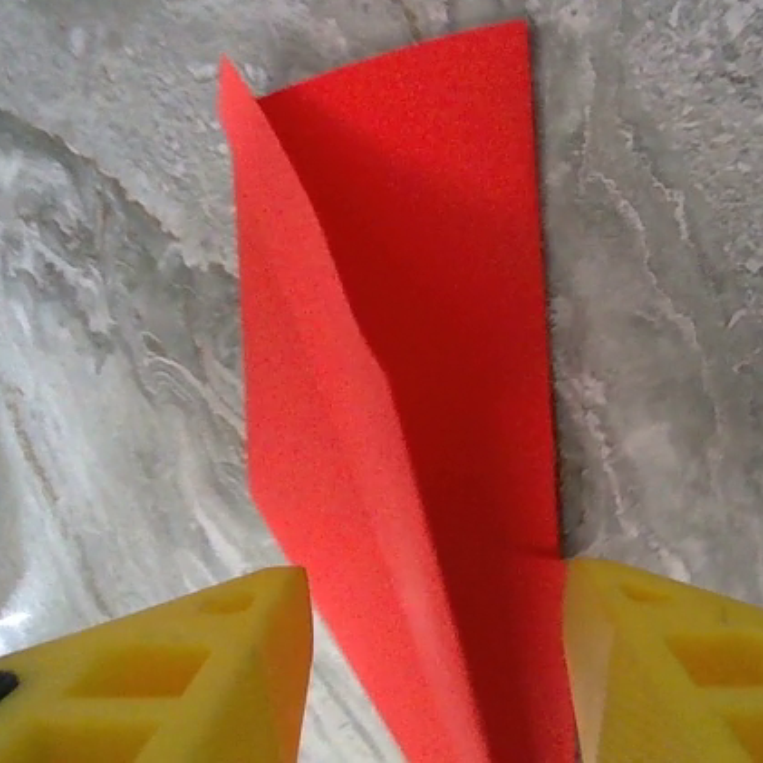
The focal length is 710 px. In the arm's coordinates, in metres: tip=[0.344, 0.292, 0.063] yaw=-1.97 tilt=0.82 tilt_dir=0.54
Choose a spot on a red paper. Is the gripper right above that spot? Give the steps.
Red paper: at (394, 383)
Going straight down, the gripper lands at: (600, 523)
Error right in the picture: about -0.042 m
Error up in the picture: about 0.025 m
Picture right, in the arm's axes = (cos(yaw), sin(yaw)) = (cos(-1.97), sin(-1.97)) = (-0.389, -0.921)
Picture up, in the arm's axes = (-sin(yaw), cos(yaw)) = (0.921, -0.389)
Move = error right * picture right + error up * picture up = -0.042 * (-0.389, -0.921) + 0.025 * (0.921, -0.389) = (0.039, 0.029) m
Goal = tip + move = (0.344, 0.292) + (0.039, 0.029) = (0.383, 0.321) m
Length of the move = sqrt(0.039^2 + 0.029^2) = 0.049 m
Lined up (within 0.02 m)? 0.049 >= 0.02, so no
